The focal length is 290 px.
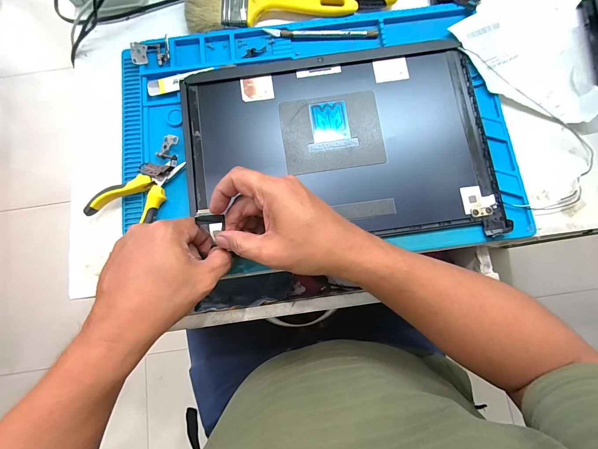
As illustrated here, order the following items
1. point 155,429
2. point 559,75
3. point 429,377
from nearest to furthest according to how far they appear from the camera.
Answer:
point 429,377, point 559,75, point 155,429

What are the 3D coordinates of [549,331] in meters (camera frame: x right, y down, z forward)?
(0.224, 0.095, 0.258)

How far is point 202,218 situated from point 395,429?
257 mm

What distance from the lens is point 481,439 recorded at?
0.204m

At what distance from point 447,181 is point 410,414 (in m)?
0.253

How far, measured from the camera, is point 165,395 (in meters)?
1.039

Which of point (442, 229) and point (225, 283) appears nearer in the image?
point (442, 229)

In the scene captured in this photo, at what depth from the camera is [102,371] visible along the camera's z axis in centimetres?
21.9

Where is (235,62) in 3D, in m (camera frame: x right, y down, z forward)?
(-0.083, -0.213, 0.379)

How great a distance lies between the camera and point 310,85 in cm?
37.1

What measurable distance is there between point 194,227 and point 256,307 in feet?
0.408

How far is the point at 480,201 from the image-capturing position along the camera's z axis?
1.120 feet

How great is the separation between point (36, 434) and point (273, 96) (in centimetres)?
38.7

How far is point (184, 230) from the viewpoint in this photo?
0.274 meters

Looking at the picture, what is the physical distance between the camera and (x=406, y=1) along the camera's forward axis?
0.407 meters

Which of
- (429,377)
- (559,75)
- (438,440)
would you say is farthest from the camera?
(559,75)

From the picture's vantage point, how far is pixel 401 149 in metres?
0.354

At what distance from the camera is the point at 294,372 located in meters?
0.324

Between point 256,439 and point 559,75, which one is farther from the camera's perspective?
point 559,75

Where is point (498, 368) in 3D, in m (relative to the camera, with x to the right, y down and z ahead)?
(0.183, 0.132, 0.265)

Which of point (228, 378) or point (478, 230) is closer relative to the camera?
point (478, 230)

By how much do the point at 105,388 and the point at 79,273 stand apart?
17.7 cm

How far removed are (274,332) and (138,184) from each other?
1.091 ft
